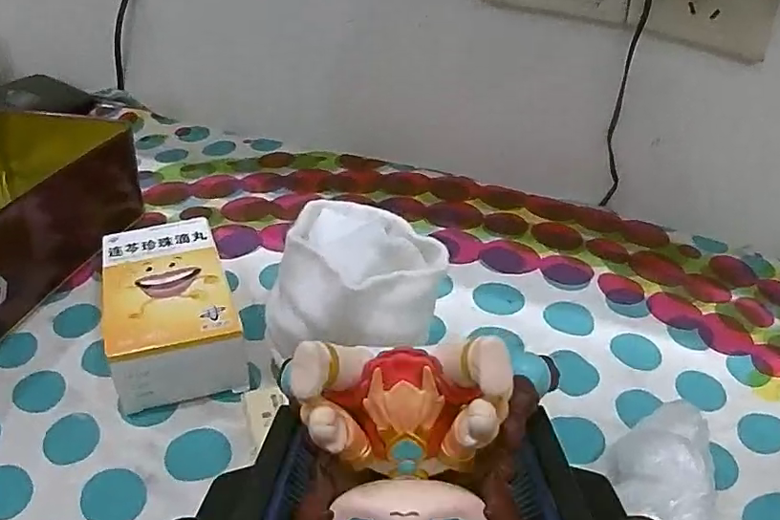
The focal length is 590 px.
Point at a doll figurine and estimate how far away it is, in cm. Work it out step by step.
Position in the image: (389, 409)
Opposite edges: (301, 412), (508, 405)
Apparent span = √((508 - 301)² + (412 - 405)²) = 207 px
Real span ≈ 3.7 cm
Depth = focal length × real span / apparent span = 590 × 3.7 / 207 = 10.5 cm
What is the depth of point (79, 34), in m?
0.438
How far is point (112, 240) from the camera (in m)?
0.239
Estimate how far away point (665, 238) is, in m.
0.334
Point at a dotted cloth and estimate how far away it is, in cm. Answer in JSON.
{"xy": [28, 461], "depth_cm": 17.2}
